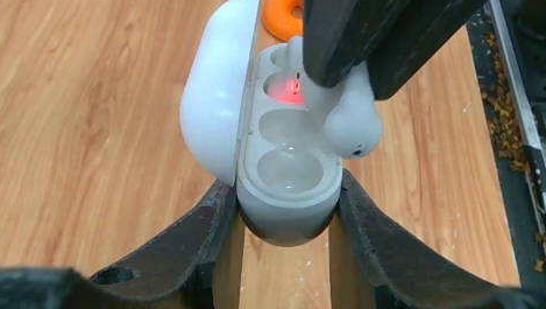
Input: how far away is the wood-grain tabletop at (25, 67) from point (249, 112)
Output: Roughly 48.7 cm in a straight line.
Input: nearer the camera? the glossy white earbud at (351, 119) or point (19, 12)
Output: I'd say the glossy white earbud at (351, 119).
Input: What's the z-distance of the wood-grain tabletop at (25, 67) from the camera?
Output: It's about 52.7 cm away.
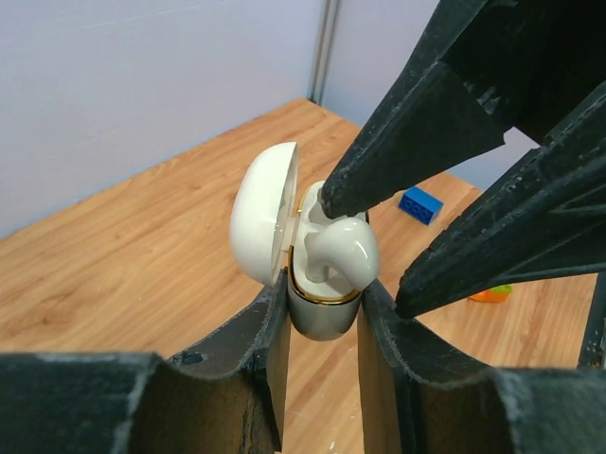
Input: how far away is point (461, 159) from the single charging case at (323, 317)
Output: Roughly 6.6 cm in a straight line.
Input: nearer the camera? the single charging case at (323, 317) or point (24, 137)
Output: I'd say the single charging case at (323, 317).
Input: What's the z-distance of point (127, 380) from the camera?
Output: It's about 3.4 cm away.
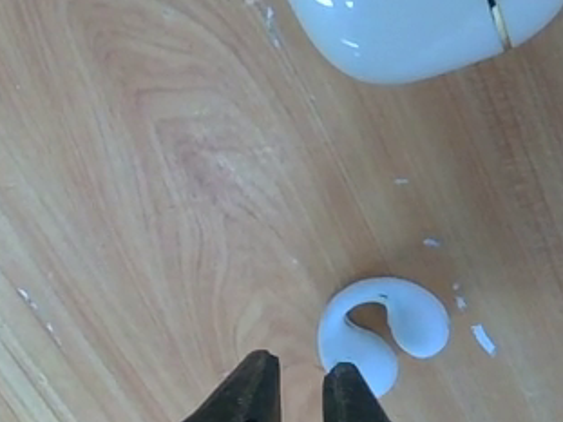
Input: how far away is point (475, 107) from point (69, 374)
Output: Roughly 11.6 cm in a straight line.
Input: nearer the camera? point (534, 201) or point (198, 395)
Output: I'd say point (534, 201).
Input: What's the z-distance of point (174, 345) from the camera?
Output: It's about 18.1 cm away.
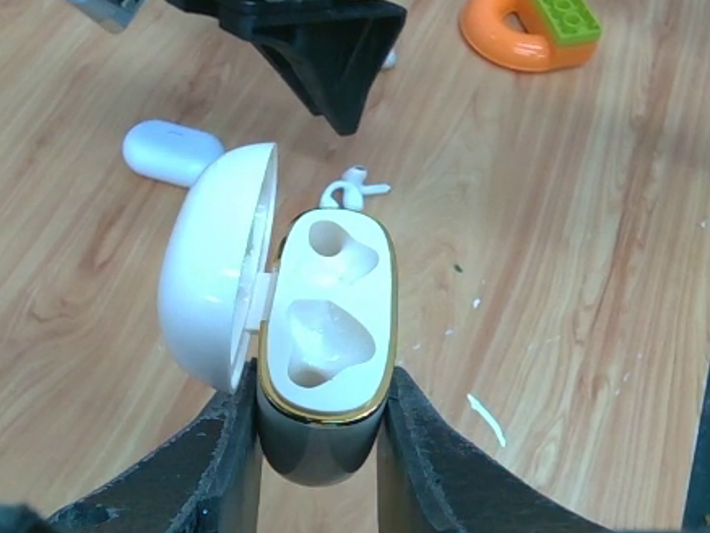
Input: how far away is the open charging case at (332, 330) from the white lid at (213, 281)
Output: Roughly 2.2 cm in a straight line.
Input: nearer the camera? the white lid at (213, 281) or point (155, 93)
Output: I'd say the white lid at (213, 281).
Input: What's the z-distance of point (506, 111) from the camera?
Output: It's about 50.2 cm away.
